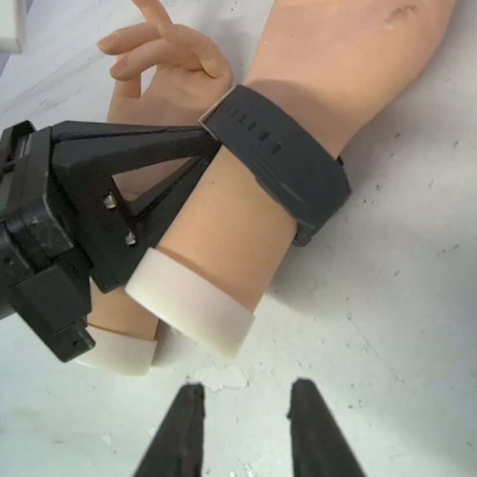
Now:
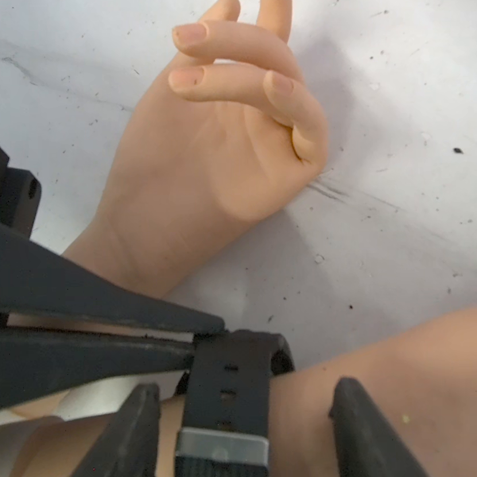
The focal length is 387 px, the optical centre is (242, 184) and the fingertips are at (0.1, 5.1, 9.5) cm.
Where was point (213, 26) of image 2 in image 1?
[119, 36]
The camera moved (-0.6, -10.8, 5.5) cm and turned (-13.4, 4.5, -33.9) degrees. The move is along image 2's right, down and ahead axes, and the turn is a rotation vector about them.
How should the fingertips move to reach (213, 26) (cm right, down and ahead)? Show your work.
Same point in image 1: (119, 36)
Lens distortion: small
Corrected for the turn = (119, 36) rotated by (13.4, -4.5, 33.9) degrees = (217, -144)
Parallax in y = -144 − 26 = -170 px
Pixels from centre = -144 − 184 = -328 px
Depth = (focal length × move down − pixels from centre × move ahead) ÷ parallax = (387 × (-10.8) − (-328) × 5.5) ÷ (-170) = (-4179.6 − (-1804)) ÷ (-170) = -2375.6 ÷ (-170) = 14.0 cm
Right of the camera ≈ -1.1 cm
Down from the camera ≈ -5.3 cm
From the fingertips = (right, down, depth) − fingertips = (-1.1, -5.3, 14.0) − (0.1, 5.1, 9.5) = (-1.2, -10.4, 4.5) cm
Would closing now pinch that exact spot? no
